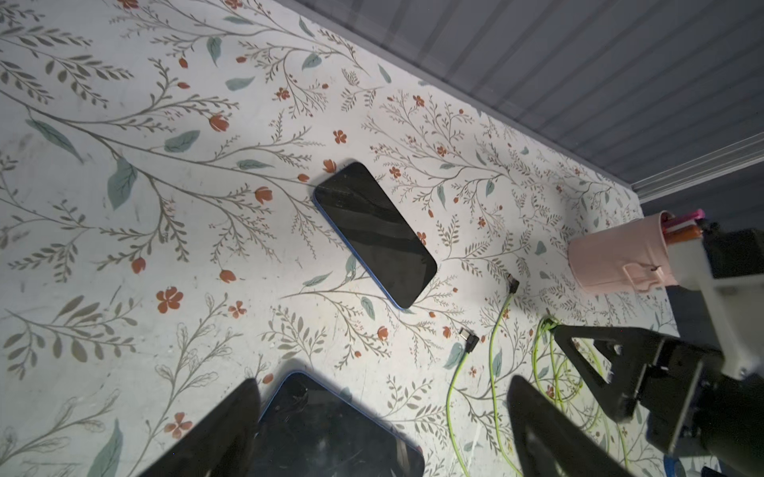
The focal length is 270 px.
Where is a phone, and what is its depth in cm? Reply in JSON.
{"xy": [359, 211], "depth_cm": 27.9}
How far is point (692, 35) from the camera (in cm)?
36.2
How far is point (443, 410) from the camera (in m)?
0.264
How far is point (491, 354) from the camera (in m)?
0.307
